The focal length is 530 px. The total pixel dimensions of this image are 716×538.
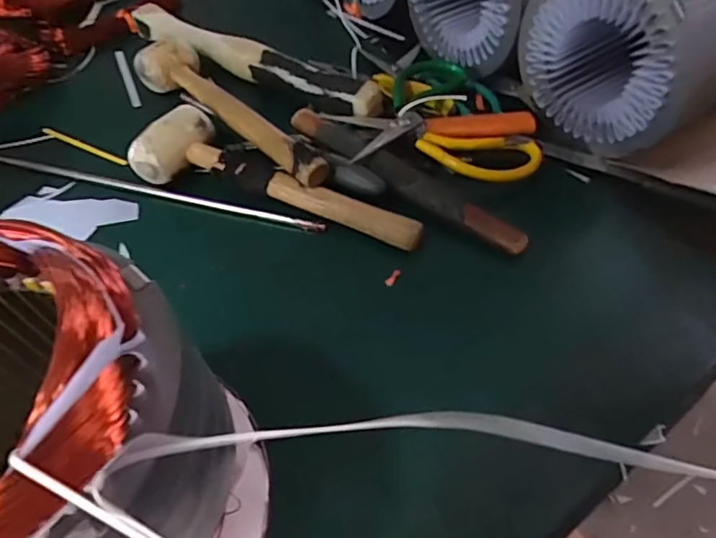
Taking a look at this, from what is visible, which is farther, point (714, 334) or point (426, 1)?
point (426, 1)

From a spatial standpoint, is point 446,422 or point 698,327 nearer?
point 446,422

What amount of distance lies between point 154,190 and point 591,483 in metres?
0.404

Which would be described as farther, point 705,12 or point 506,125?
point 506,125

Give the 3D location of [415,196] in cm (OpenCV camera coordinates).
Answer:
(4.7, -5.8, 42.6)

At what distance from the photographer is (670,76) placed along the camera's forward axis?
14.75 inches

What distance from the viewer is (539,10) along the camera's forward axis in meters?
0.446

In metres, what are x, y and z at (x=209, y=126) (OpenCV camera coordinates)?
(-0.134, -0.128, 0.478)

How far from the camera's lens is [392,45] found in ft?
2.023

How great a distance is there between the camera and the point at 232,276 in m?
0.422

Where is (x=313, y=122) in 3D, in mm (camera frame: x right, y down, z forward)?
(-39, -129, 471)

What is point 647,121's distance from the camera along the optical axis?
411mm

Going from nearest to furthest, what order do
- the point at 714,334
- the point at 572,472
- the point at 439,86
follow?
the point at 572,472, the point at 714,334, the point at 439,86

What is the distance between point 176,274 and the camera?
1.394ft

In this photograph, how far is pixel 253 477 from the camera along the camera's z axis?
0.309 m

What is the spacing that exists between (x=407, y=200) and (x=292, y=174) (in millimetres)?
95

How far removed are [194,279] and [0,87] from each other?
35.0cm

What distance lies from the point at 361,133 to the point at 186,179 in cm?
16.3

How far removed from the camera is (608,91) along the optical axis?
1.411ft

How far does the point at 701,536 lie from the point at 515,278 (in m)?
0.923

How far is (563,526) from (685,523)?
942 mm

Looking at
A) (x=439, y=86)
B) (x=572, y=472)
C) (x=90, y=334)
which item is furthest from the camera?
(x=439, y=86)

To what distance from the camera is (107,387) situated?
0.191m
